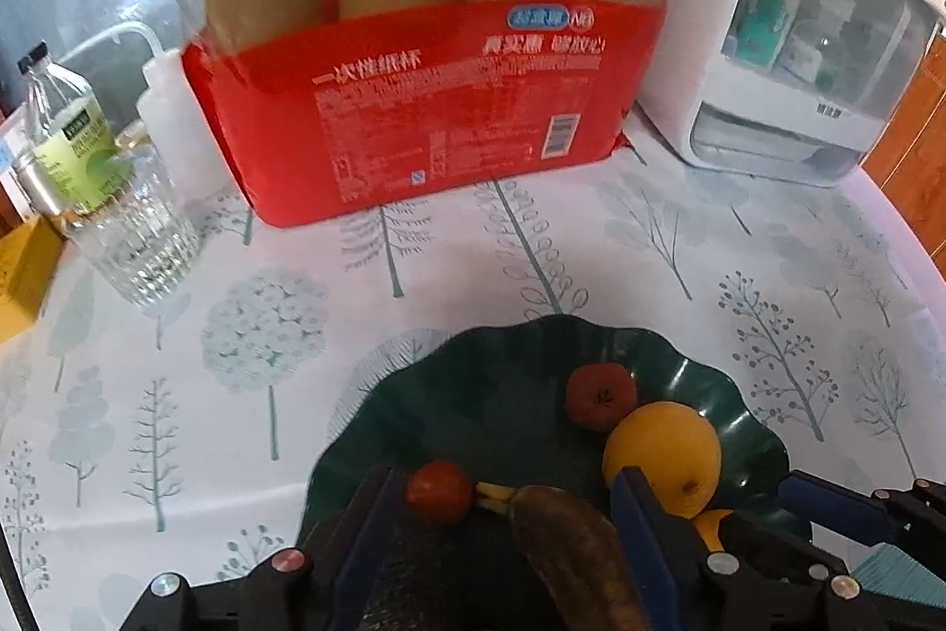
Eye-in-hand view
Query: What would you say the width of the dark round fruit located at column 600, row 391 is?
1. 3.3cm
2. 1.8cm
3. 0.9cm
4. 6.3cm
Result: 1
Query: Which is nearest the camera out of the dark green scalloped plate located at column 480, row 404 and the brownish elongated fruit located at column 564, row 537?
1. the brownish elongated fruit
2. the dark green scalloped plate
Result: 1
